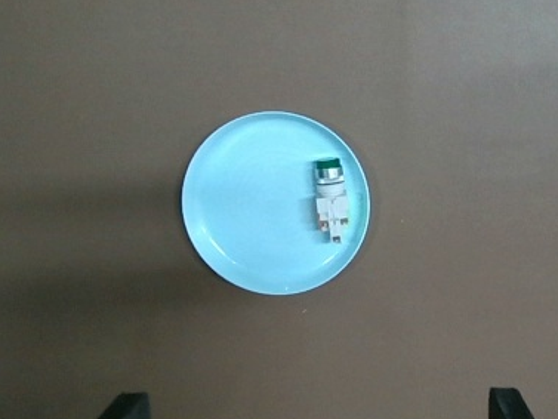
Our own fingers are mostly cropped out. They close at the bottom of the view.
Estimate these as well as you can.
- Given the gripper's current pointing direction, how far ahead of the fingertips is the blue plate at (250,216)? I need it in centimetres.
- ~42.0 centimetres
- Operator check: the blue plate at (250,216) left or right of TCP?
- Left
